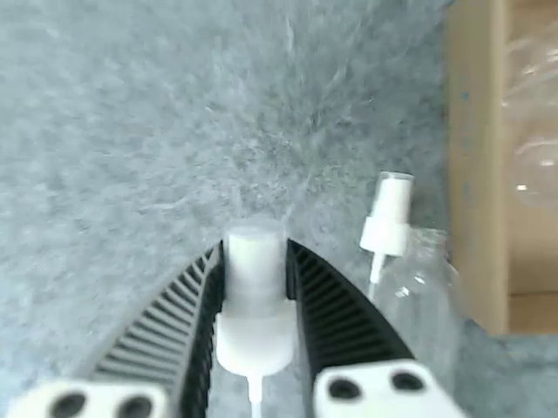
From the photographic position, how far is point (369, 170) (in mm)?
224

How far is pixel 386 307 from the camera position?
224mm

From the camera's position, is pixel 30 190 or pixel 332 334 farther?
pixel 30 190

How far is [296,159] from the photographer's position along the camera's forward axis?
227mm

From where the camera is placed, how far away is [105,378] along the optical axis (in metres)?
0.078

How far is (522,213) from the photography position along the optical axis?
218mm

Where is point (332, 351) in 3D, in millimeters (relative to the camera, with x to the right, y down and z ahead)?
(12, 31, 88)

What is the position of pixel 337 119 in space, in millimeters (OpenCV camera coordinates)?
(34, -52, 224)

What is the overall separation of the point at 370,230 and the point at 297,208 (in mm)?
44

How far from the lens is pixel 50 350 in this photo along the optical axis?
244 mm

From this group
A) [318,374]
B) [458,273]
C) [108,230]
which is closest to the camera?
[318,374]

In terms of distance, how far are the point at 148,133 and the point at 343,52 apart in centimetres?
12.3

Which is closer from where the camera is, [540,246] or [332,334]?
[332,334]

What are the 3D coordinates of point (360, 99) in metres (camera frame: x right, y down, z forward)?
(0.047, -0.063, 0.223)

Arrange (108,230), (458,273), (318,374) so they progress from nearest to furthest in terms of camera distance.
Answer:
(318,374)
(458,273)
(108,230)

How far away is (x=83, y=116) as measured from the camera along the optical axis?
0.238 metres

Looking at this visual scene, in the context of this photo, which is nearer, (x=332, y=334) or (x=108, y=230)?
(x=332, y=334)

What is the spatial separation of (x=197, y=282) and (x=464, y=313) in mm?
172

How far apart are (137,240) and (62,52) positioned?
0.122m

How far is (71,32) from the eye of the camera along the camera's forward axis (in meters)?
0.237

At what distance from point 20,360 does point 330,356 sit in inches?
9.57

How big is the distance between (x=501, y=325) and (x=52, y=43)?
0.934ft

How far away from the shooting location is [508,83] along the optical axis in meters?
0.210
